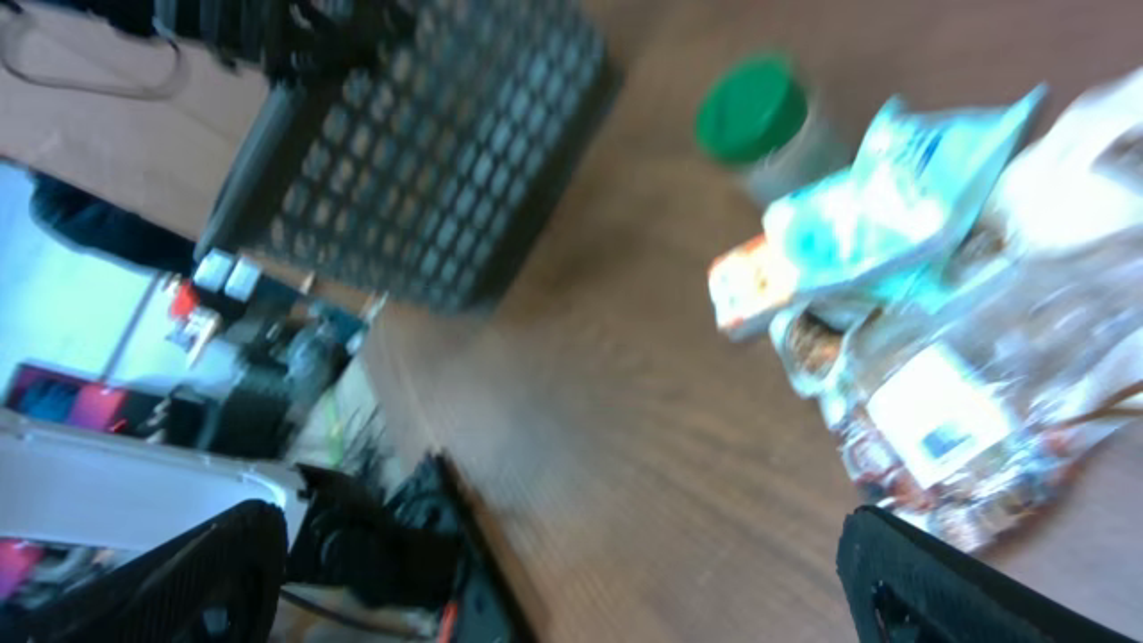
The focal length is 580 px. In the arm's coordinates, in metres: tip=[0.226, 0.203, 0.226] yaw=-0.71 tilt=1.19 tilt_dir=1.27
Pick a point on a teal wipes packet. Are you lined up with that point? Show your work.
Teal wipes packet: at (867, 229)
Going straight down, the gripper lands at: (975, 635)
Offset right in the picture ≈ 0.026 m, ignoring height (the point only appears left of the landing spot because of the viewpoint)
Offset up in the picture ≈ 0.161 m
Picture right, in the arm's axes = (cos(yaw), sin(yaw)) = (cos(-0.71), sin(-0.71)) = (0.758, -0.652)
Picture up, in the arm's axes = (-sin(yaw), cos(yaw)) = (0.652, 0.758)
Move = offset right · picture right + offset up · picture up = 0.026 · (0.758, -0.652) + 0.161 · (0.652, 0.758) = (0.125, 0.105) m
Target = tip + move = (0.226, 0.203) + (0.125, 0.105) = (0.351, 0.308) m
Distance to move = √(0.125² + 0.105²) = 0.163 m
Lined up (within 0.02 m)? 0.163 ≥ 0.02, so no
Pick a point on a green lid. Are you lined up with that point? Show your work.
Green lid: at (752, 113)
Going straight down, the gripper lands at: (975, 635)
Offset right in the picture ≈ -0.004 m
Offset up in the picture ≈ 0.256 m
Picture right, in the arm's axes = (cos(yaw), sin(yaw)) = (cos(-0.71), sin(-0.71)) = (0.758, -0.652)
Picture up, in the arm's axes = (-sin(yaw), cos(yaw)) = (0.652, 0.758)
Move = offset right · picture right + offset up · picture up = -0.004 · (0.758, -0.652) + 0.256 · (0.652, 0.758) = (0.164, 0.197) m
Target = tip + move = (0.226, 0.203) + (0.164, 0.197) = (0.390, 0.400) m
Distance to move = √(0.164² + 0.197²) = 0.256 m
Lined up (within 0.02 m)? 0.256 ≥ 0.02, so no
